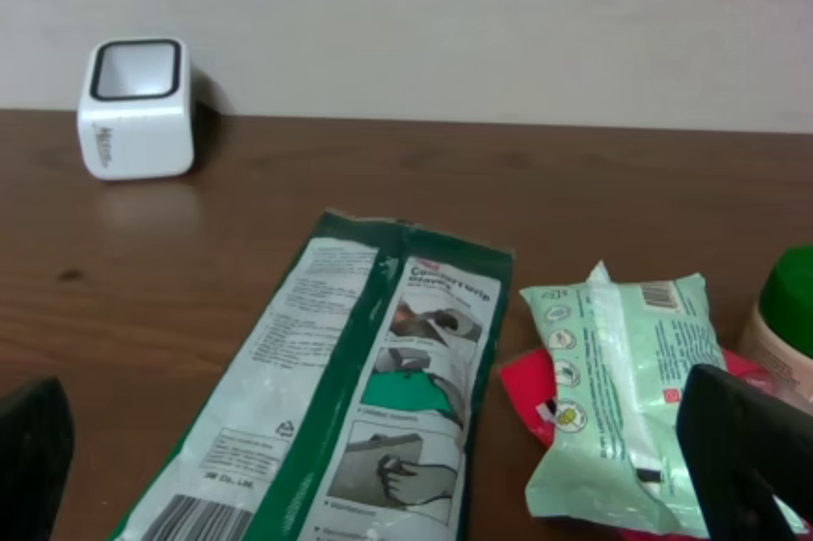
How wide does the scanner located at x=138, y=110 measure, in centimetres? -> About 8.6 cm, judging by the image.
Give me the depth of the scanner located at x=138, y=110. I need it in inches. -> 18.3 in.
